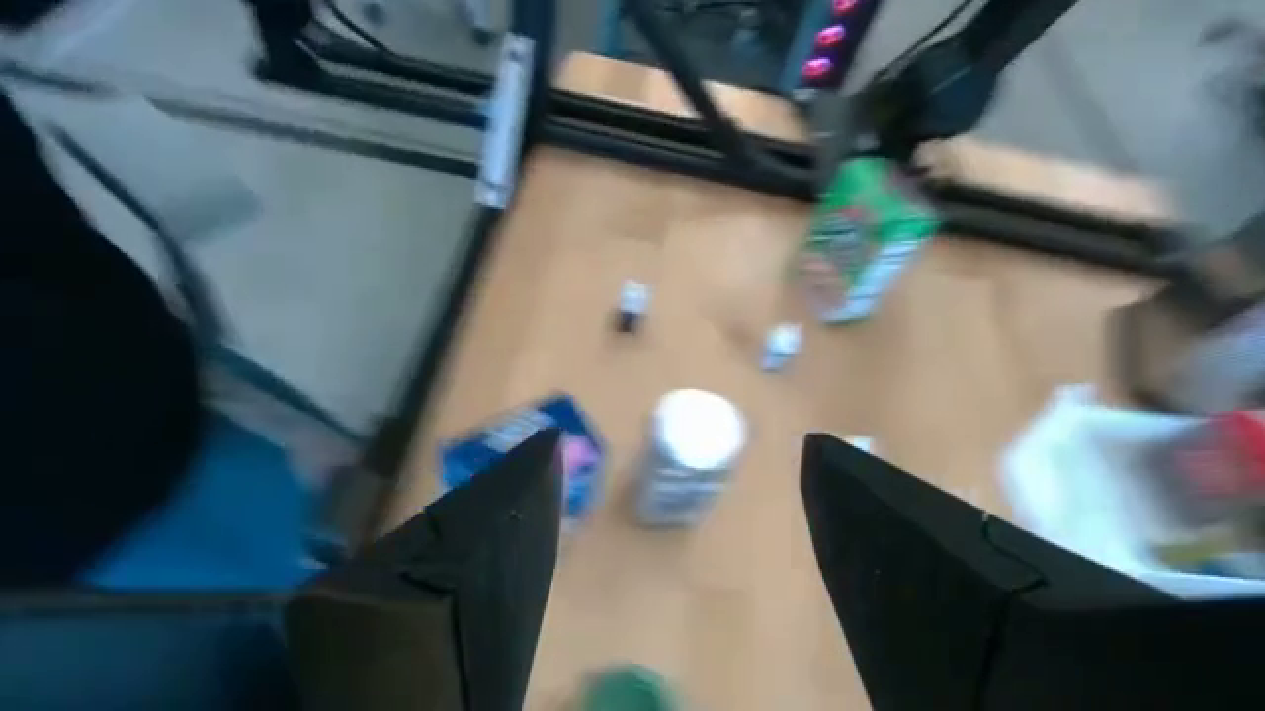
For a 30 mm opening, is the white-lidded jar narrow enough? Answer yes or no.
no
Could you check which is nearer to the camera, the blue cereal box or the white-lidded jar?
Closer: the blue cereal box
